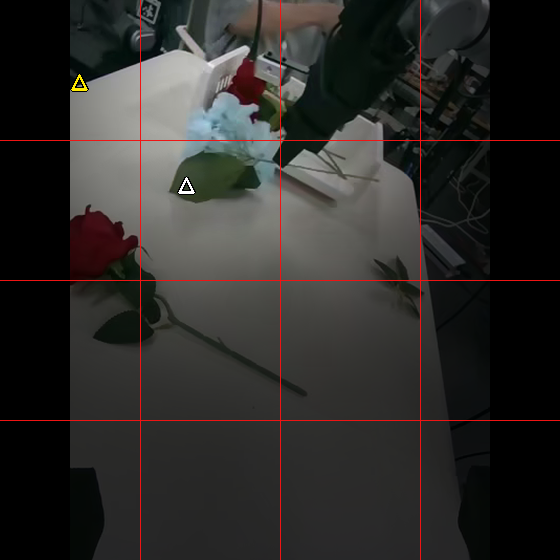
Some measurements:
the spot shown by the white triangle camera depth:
0.613 metres
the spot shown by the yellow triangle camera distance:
2.115 metres
